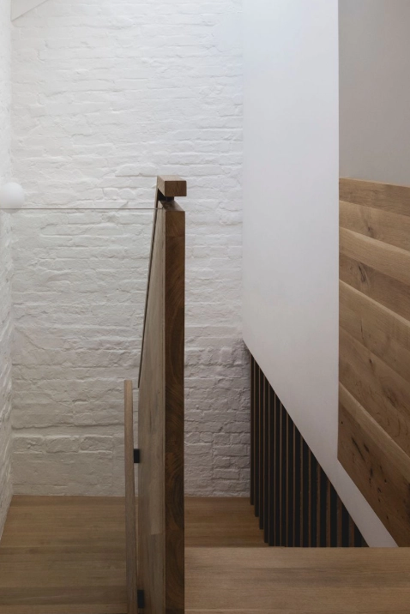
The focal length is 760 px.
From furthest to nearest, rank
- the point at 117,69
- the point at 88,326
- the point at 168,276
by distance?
the point at 117,69, the point at 88,326, the point at 168,276

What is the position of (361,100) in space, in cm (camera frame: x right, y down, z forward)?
(54, -71, 258)

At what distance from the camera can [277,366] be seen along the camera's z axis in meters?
3.88

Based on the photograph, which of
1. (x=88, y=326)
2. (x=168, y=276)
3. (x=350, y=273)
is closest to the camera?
(x=168, y=276)

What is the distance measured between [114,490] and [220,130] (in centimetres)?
326

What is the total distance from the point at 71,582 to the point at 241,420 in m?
3.14

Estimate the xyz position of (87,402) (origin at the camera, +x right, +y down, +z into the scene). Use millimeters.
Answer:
(-287, 232, 1849)

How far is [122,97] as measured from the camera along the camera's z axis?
15.4 ft

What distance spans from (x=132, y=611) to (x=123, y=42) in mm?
3671

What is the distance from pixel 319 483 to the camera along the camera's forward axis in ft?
10.5

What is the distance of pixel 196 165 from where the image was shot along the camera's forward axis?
15.7ft

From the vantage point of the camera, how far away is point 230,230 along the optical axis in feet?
16.0

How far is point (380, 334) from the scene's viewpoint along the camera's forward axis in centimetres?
210

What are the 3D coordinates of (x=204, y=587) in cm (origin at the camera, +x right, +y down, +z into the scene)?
(0, 61, 165)

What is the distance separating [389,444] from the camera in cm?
203

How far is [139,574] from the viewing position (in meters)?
2.01

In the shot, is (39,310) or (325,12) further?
(325,12)

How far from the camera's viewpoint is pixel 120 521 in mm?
1980

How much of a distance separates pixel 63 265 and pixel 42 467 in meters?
0.54

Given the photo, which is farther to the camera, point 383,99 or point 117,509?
point 383,99

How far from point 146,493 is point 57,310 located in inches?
18.8

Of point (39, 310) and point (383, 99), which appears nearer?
point (39, 310)

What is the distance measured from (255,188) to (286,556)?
284 cm
